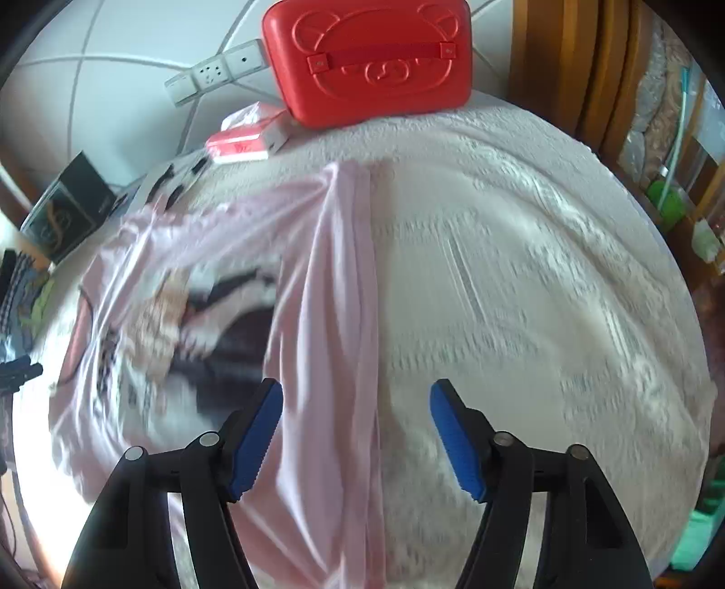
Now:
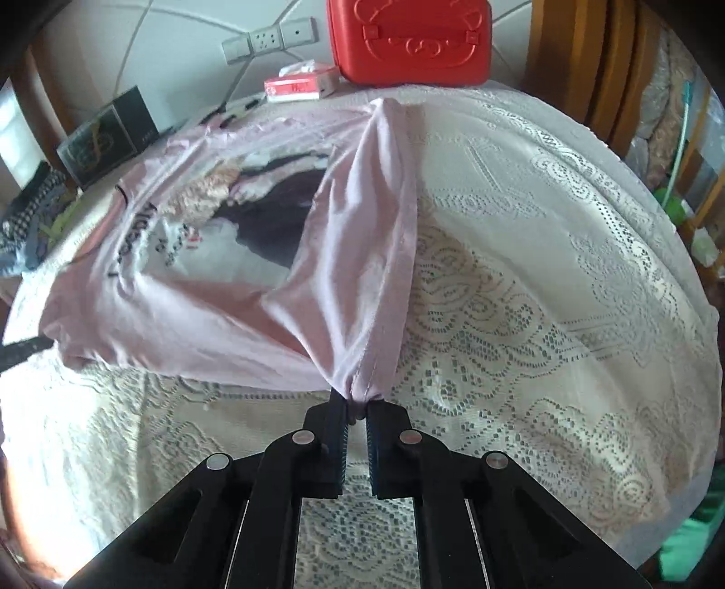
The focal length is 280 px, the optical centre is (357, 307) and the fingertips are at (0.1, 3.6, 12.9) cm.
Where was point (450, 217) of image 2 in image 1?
[418, 390]
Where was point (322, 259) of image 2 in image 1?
[284, 468]
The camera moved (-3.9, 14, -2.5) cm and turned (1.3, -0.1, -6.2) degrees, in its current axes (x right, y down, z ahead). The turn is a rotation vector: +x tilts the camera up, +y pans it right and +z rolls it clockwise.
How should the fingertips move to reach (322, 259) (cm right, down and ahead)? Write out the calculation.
Match in image 1: (284, 468)
Lens distortion: too large to triangulate
Depth by eye ≈ 19.6 cm
Right of the camera = (x − centre x) × depth ÷ focal length = (322 − 357) × 19.6 ÷ 280 = -2.5 cm
Down from the camera = (y − centre y) × depth ÷ focal length = (259 − 307) × 19.6 ÷ 280 = -3.4 cm
Offset = (right, down, depth) − fingertips = (-2.5, -3.4, 19.6) − (0.1, 3.6, 12.9) = (-2.6, -7.0, 6.7) cm
Is that point where the fingertips would close? no
